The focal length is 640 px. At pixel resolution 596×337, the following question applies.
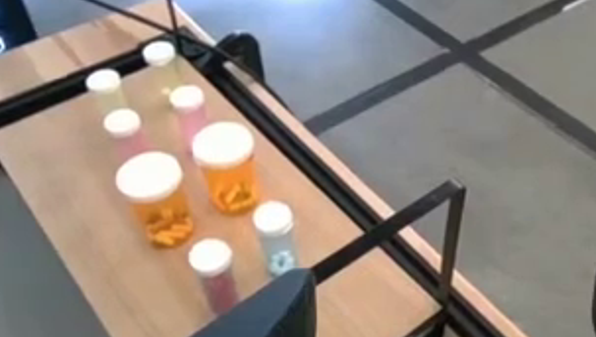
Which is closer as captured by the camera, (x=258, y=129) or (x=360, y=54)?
(x=258, y=129)

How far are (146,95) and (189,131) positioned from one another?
8.0 centimetres

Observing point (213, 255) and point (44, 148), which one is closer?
point (213, 255)

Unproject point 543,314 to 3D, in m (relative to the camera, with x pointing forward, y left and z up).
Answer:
(1.395, -0.567, -0.336)

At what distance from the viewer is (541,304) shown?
4.636ft

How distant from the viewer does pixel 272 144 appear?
1.922 feet

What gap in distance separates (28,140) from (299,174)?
256 millimetres

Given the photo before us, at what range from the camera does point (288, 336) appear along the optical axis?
0.272ft

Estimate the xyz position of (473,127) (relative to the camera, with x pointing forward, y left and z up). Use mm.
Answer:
(1882, -530, 126)

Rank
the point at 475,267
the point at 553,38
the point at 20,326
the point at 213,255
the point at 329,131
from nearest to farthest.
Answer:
the point at 213,255 → the point at 20,326 → the point at 475,267 → the point at 329,131 → the point at 553,38

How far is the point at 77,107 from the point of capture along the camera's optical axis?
25.95 inches

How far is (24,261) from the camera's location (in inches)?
23.11

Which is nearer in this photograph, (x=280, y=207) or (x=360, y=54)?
(x=280, y=207)

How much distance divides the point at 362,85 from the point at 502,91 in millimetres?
449

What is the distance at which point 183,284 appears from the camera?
49.7 cm

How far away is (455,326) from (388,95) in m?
1.600

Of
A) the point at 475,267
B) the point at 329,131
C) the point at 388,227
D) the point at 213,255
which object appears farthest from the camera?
the point at 329,131

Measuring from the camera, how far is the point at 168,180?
0.480 m

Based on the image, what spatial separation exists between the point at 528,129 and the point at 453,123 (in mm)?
226

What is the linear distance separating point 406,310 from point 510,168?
139.0cm

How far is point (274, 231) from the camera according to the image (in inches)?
17.66

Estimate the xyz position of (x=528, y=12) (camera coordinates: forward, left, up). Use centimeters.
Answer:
(229.5, -85.6, 58.1)

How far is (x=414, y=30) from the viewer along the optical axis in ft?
7.440
